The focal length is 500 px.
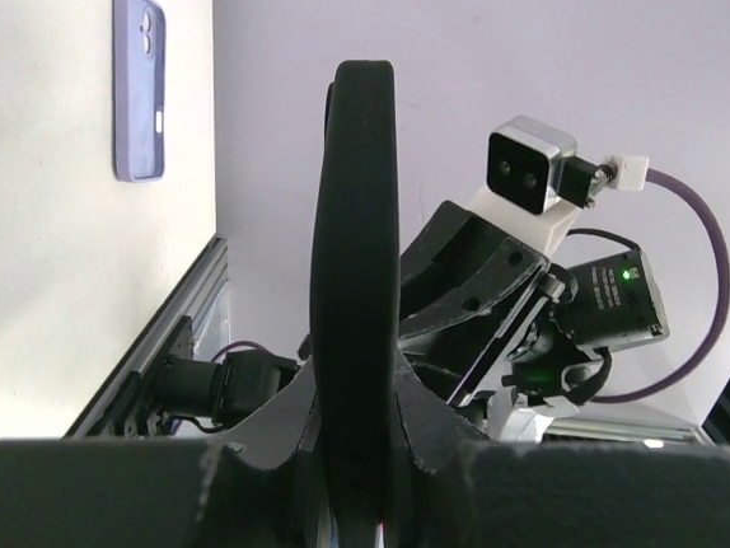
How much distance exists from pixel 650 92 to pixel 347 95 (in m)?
0.76

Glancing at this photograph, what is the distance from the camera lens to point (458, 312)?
0.799 ft

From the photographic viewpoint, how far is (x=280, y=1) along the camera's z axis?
25.44 inches

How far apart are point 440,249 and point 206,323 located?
52.8cm

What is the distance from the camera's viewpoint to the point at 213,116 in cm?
66.4

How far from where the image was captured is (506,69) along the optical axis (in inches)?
26.91

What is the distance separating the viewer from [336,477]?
88 mm

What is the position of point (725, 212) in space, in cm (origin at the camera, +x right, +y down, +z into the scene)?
(55.8, -9.4, 76.9)

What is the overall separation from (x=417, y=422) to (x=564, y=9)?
0.72m

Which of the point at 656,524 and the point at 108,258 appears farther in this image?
the point at 108,258

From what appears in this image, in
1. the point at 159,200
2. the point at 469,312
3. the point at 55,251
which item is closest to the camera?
the point at 469,312

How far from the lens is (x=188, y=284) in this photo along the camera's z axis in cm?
63.9

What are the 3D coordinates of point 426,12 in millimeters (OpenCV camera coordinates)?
(80, -339, 654)

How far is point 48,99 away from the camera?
0.31m

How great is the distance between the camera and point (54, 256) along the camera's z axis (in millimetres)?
329

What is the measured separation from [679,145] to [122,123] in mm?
730

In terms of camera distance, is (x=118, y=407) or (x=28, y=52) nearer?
(x=28, y=52)

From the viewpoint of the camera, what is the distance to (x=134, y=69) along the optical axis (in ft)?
1.33

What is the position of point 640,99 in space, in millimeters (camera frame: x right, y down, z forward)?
(383, -242, 698)

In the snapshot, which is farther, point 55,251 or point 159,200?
point 159,200

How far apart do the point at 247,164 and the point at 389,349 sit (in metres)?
0.71

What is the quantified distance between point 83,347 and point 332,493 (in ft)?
1.20

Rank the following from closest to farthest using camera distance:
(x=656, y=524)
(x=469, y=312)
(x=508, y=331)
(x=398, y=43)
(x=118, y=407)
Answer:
1. (x=656, y=524)
2. (x=469, y=312)
3. (x=508, y=331)
4. (x=118, y=407)
5. (x=398, y=43)
